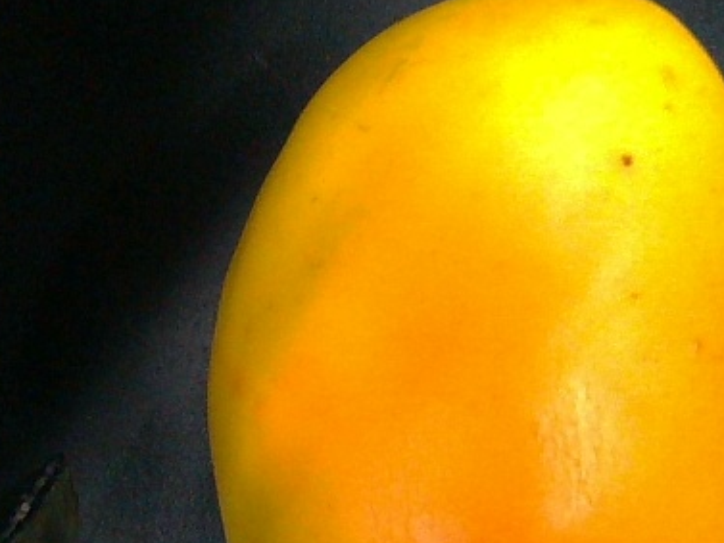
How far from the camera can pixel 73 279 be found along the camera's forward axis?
0.426 ft

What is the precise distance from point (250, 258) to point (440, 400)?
0.03 m

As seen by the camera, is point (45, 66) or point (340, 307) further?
point (45, 66)

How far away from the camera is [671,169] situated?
0.229ft

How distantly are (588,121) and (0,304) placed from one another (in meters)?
0.10

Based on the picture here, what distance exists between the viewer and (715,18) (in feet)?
0.45

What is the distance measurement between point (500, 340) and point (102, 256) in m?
0.09

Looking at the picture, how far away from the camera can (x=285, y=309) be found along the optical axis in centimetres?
7.2

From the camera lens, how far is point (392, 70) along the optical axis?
0.246ft

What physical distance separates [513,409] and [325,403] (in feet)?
0.05

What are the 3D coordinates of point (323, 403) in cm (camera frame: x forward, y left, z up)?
(6.9, 0.4, -1.2)

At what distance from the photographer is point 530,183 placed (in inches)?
2.66

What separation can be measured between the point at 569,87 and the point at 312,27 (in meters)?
0.07

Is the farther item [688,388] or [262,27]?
[262,27]

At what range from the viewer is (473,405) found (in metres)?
0.07

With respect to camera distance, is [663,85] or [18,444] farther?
[18,444]

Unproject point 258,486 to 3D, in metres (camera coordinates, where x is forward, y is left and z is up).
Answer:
(0.074, 0.010, -0.021)

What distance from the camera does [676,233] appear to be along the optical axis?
0.07 meters

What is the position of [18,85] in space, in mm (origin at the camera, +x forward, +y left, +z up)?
(130, 60, 32)

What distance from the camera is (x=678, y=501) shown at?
0.07 meters
